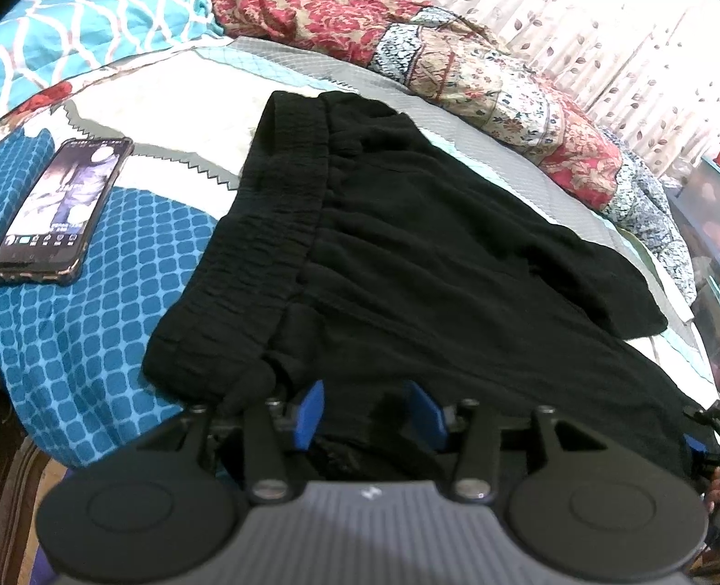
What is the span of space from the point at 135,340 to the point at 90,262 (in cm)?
6.7

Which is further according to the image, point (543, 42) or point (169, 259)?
point (543, 42)

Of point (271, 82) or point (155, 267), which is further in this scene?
point (271, 82)

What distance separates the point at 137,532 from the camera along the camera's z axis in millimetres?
39

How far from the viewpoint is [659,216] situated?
0.702 metres

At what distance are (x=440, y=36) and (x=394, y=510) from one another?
95.9cm

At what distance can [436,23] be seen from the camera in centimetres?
70.2

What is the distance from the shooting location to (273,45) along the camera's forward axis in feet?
1.673

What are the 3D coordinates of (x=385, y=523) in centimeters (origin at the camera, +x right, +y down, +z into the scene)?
(0.4, 3.9, 4.9)

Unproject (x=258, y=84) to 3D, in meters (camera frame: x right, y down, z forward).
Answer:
(-0.138, -0.283, 0.390)

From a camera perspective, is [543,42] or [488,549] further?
[543,42]

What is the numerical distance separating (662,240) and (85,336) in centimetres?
117.8

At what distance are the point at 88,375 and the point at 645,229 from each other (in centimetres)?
112.2

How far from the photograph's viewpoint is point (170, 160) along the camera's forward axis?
230 millimetres

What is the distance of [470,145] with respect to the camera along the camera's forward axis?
55.9 cm

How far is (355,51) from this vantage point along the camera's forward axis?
1.832ft

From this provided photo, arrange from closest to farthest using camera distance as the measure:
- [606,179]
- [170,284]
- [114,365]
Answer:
[114,365]
[170,284]
[606,179]

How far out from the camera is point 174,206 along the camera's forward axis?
0.655 feet

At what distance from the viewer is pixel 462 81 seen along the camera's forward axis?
58.2 cm

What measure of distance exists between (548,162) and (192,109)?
718 millimetres

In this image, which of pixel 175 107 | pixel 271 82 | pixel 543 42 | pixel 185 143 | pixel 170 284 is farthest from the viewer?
pixel 543 42

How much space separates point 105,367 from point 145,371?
2.7 cm

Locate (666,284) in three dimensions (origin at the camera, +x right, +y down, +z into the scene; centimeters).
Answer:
(85.4, -3.8, 67.4)
